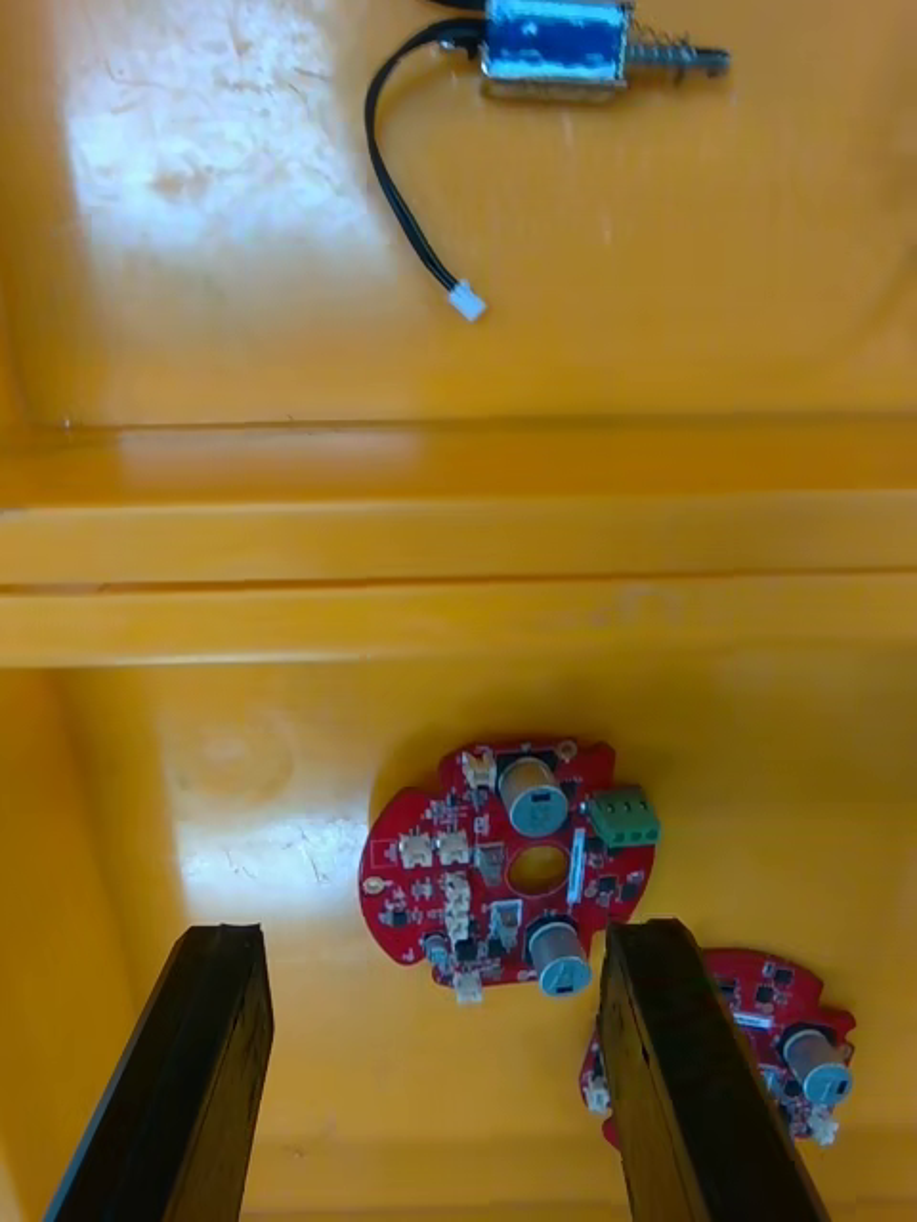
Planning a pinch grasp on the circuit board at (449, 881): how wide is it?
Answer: 9.0 cm.
